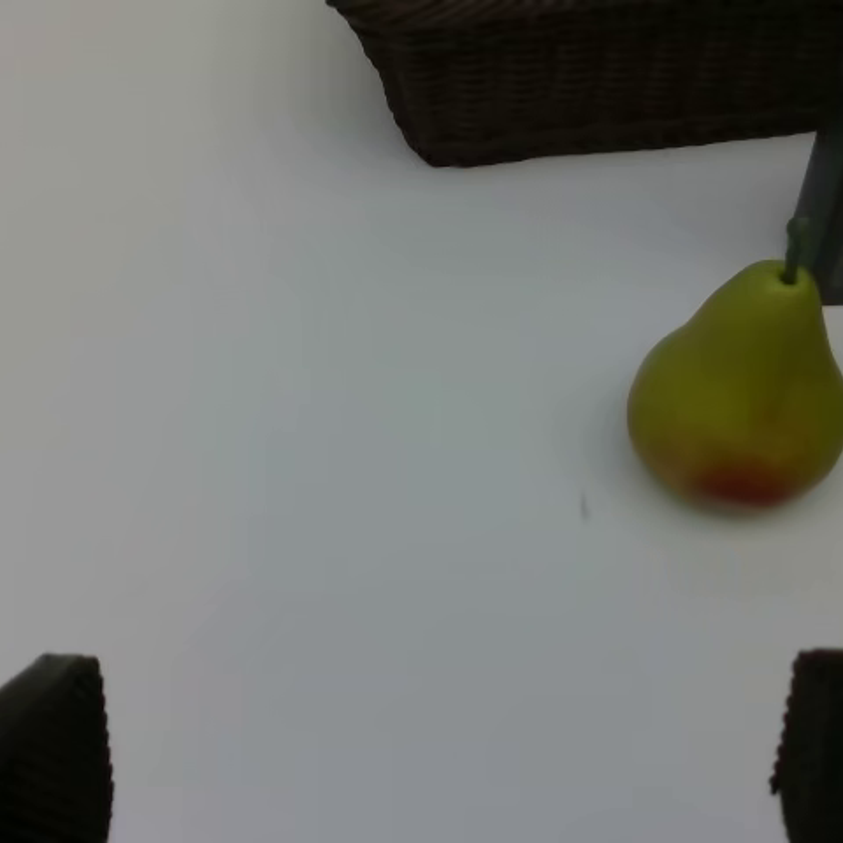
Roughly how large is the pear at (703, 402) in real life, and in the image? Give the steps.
Real size ≈ 6.7 cm
Edge pixels: (629, 424), (836, 363)
Size in pixels = sqrt((836 - 629)^2 + (424 - 363)^2) = 216 px
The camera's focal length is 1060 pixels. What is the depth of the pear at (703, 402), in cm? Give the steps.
Depth = focal length * real size / size in pixels = 1060 * 6.7 / 216 = 32.9 cm
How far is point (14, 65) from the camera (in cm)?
54.8
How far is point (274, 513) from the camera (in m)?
0.373
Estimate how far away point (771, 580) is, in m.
0.352
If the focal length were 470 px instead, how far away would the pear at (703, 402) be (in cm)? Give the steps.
Depth = focal length * real size / size in pixels = 470 * 6.7 / 216 = 14.6 cm
